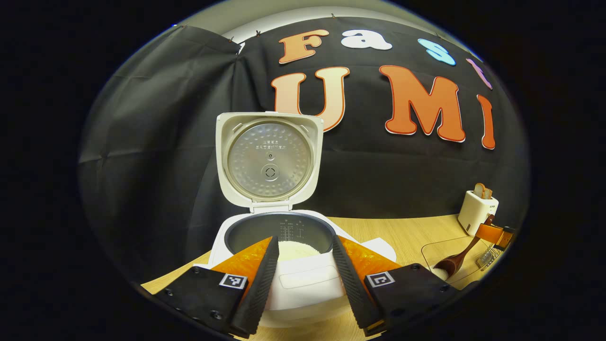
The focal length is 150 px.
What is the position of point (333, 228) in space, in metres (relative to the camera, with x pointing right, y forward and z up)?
(0.062, 0.271, -0.122)

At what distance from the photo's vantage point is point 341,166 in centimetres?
52.2

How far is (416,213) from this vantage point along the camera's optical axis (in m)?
0.491

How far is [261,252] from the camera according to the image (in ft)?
0.359

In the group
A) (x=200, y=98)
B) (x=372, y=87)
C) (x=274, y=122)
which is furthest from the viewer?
(x=200, y=98)

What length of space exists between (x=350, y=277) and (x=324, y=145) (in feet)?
1.588

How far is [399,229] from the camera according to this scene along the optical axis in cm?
45.9

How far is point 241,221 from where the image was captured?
0.960 feet

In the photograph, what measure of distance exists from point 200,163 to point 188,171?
0.070 metres

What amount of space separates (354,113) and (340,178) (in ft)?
0.878

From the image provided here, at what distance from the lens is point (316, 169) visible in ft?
1.258

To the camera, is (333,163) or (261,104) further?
(261,104)

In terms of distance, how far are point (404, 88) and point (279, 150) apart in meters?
0.485

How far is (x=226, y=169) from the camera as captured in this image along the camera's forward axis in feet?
1.002

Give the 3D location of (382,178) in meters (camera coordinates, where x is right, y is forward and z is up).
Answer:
(0.292, 0.490, -0.022)

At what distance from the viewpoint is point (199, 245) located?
1.715ft

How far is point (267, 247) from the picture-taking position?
0.395ft

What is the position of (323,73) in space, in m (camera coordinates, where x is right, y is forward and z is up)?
(0.083, 0.459, 0.432)

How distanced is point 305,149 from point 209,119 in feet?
1.819

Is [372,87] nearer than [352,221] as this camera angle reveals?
Yes

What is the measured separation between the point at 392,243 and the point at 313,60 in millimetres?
844

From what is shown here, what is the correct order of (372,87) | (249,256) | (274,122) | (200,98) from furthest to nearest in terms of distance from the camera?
(200,98), (372,87), (274,122), (249,256)

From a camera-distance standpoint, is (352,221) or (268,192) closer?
(268,192)
